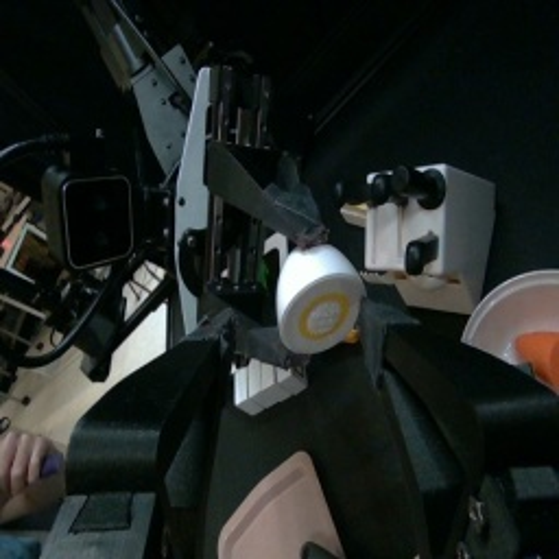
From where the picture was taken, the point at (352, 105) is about 720 mm away.
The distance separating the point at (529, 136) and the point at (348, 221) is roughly 252 mm.
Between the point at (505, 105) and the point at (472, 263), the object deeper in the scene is the point at (505, 105).
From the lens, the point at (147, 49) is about 382 mm away.
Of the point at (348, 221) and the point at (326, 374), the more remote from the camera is the point at (348, 221).
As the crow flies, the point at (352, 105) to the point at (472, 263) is 468 mm.
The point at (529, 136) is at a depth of 418 mm.
